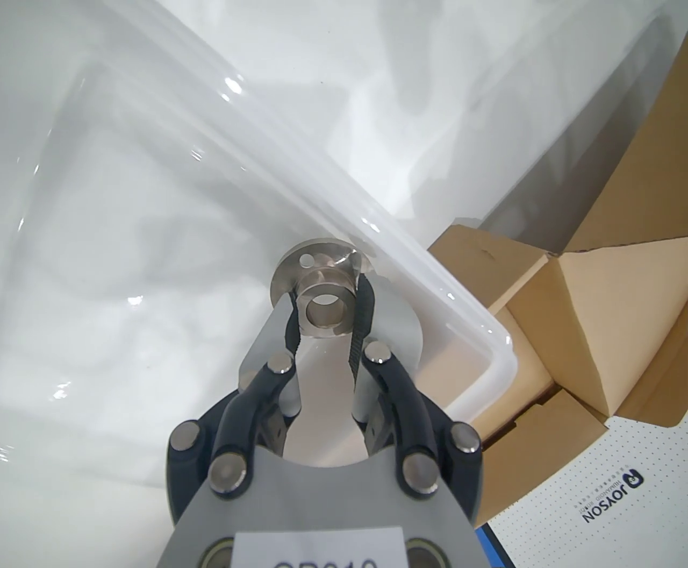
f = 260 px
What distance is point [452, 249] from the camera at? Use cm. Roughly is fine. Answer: 16 cm
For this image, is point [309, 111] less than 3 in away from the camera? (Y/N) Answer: N
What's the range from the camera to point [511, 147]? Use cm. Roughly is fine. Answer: 17 cm
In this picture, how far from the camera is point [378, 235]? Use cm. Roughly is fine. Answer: 17 cm
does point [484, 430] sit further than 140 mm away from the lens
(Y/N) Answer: Y
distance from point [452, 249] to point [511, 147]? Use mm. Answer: 86 mm
